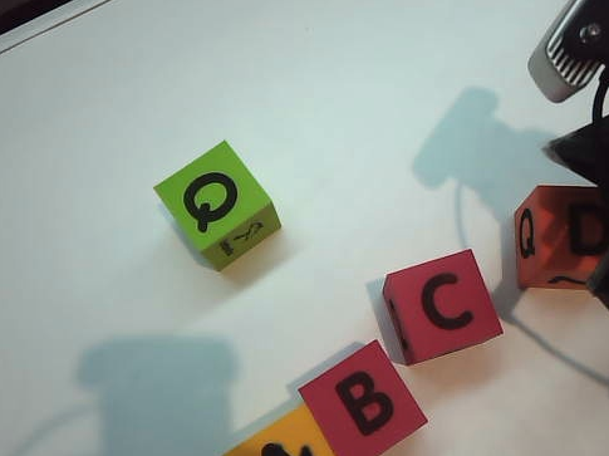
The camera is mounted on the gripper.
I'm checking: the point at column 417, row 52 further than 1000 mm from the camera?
Nope.
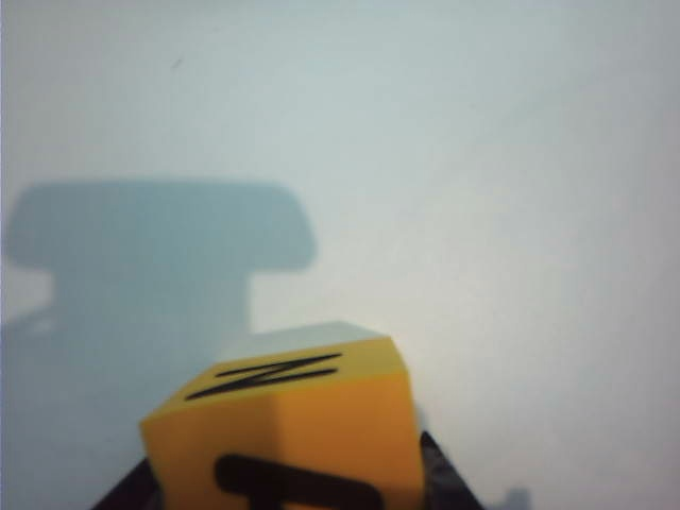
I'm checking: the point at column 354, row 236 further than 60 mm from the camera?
Yep.
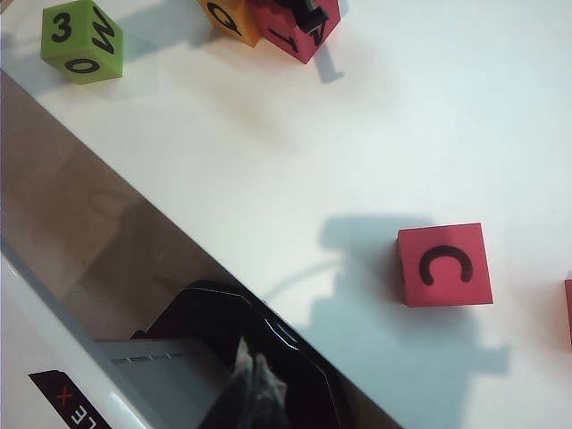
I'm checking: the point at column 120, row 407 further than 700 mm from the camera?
Nope.
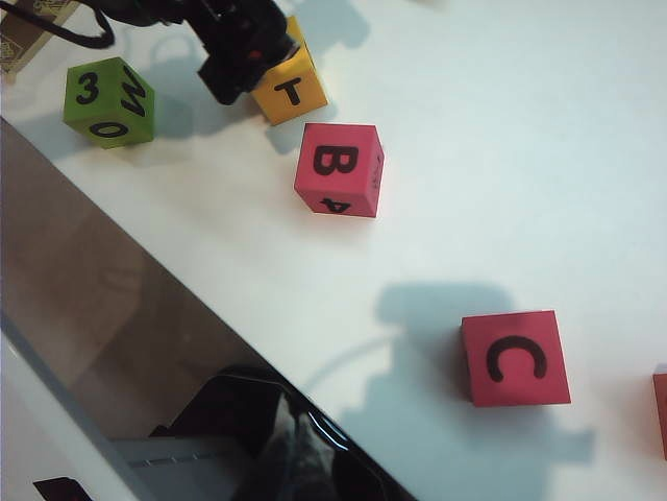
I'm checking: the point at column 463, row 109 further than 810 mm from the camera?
Nope.
